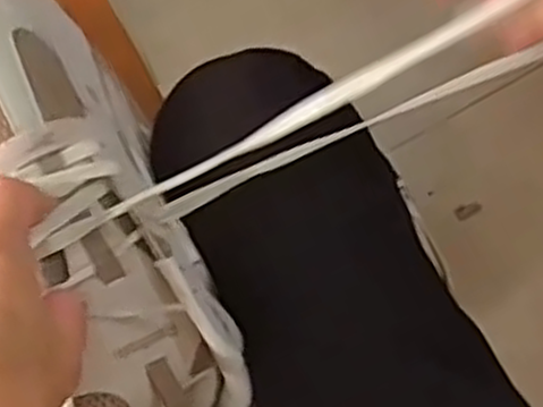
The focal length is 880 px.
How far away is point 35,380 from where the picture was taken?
0.290 m

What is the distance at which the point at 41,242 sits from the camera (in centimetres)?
38.0

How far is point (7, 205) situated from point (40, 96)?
8.3 cm

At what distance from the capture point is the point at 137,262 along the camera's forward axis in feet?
1.271

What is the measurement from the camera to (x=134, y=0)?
969 mm

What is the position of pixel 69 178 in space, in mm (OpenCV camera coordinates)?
(-90, -11, 385)

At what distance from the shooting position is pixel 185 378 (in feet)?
1.265

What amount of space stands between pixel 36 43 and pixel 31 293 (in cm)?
14.5

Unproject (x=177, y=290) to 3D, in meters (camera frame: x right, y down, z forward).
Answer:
(-0.042, 0.039, 0.384)

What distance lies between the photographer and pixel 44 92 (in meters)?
0.399

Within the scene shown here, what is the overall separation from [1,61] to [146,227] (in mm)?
98

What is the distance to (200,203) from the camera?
16.20 inches

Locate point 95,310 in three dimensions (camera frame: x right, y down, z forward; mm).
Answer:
(-77, 46, 374)

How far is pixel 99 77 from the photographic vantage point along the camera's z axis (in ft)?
1.427

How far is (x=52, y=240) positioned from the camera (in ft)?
1.255
